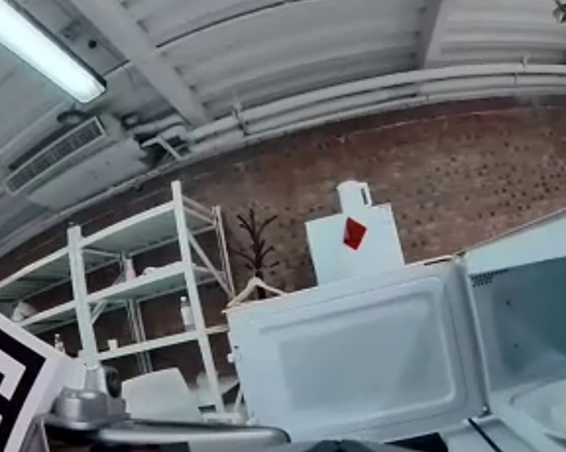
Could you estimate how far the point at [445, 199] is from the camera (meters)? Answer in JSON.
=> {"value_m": 2.15}
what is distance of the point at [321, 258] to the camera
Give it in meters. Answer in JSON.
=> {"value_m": 1.69}
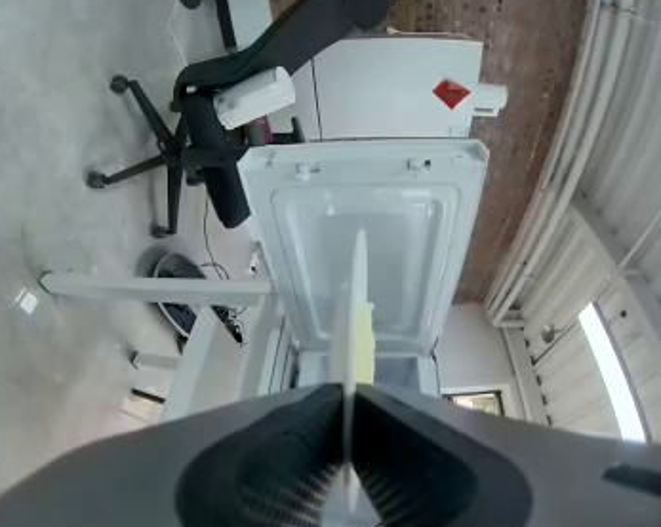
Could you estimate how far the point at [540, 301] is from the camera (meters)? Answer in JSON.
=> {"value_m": 2.58}
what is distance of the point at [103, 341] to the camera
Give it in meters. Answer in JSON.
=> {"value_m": 0.87}
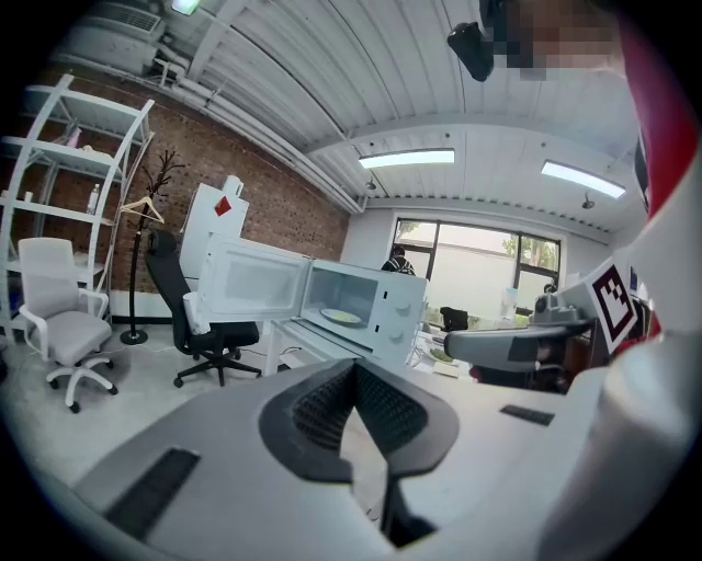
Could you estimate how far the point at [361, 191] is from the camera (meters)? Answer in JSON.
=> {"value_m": 3.26}
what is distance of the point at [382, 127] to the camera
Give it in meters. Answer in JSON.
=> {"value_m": 1.48}
